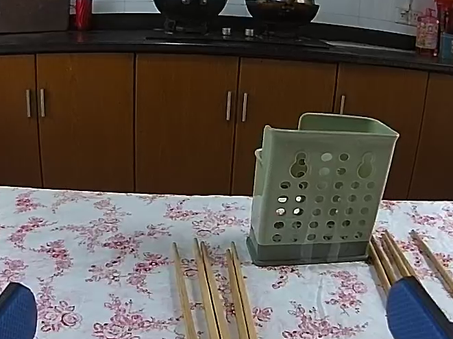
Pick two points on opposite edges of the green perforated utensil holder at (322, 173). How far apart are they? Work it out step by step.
Actual size ≈ 15.0 cm
Edges: (316, 261), (330, 114)
Apparent size = √((330 - 316)² + (261 - 114)²) = 148 px
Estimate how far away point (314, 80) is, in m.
1.498
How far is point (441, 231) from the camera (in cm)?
48.1
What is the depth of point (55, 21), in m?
1.816
